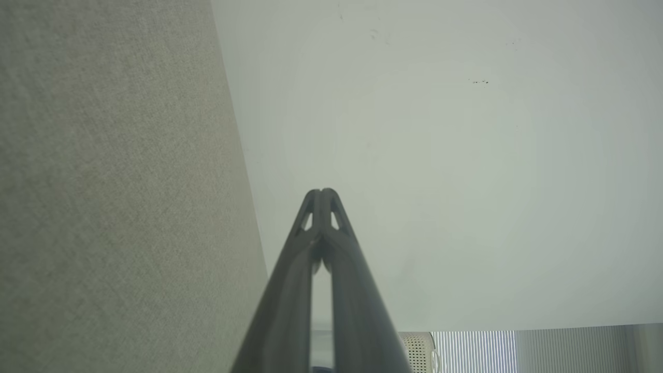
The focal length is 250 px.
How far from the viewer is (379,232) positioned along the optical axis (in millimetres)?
845

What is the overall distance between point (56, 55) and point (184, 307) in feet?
0.727

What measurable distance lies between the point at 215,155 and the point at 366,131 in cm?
42.0

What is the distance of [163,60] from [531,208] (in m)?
0.917

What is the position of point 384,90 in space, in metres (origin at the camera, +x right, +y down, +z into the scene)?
(0.127, -0.202, 0.584)

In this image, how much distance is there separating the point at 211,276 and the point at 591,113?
89.5cm

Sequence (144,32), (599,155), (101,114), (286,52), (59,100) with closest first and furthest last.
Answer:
(59,100) < (101,114) < (144,32) < (286,52) < (599,155)

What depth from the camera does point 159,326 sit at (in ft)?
0.670

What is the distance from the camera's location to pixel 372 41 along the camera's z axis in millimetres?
526

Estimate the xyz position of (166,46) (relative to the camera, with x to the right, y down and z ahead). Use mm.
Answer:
(-139, -113, 212)

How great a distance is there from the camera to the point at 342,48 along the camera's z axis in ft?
1.749

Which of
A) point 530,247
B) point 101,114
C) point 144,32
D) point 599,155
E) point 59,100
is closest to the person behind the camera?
point 59,100

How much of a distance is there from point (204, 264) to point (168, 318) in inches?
2.59

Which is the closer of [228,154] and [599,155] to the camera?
[228,154]

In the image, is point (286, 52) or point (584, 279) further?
point (584, 279)

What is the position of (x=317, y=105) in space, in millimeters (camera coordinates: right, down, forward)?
(-29, -172, 603)

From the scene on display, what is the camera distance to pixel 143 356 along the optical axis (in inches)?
7.38

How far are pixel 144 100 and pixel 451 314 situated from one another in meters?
1.104

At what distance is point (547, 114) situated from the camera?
608mm

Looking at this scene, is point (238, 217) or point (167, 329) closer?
point (167, 329)

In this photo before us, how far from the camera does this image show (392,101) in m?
0.598

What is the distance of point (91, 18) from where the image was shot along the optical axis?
141 mm

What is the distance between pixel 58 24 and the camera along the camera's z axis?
0.403 feet
